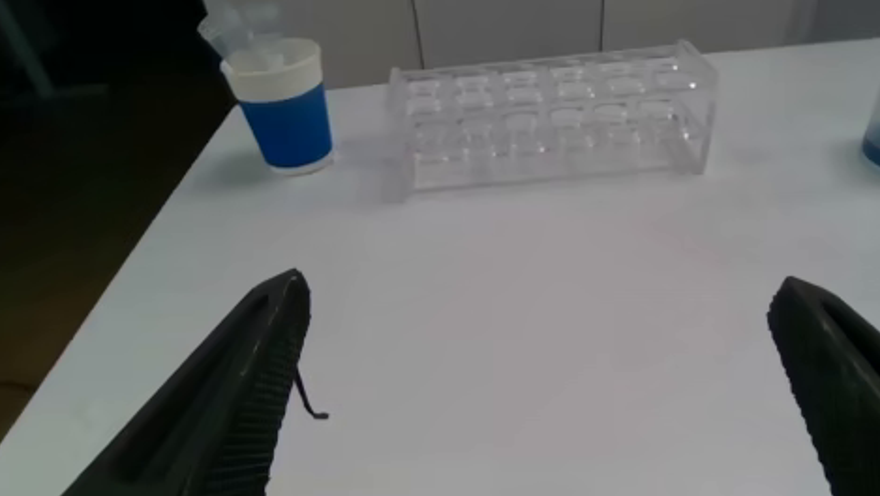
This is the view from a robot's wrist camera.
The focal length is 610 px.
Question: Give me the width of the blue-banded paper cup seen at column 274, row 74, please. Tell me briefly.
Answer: Best guess: 62 mm.

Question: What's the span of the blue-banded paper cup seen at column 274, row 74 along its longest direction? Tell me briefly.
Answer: About 103 mm, I think.

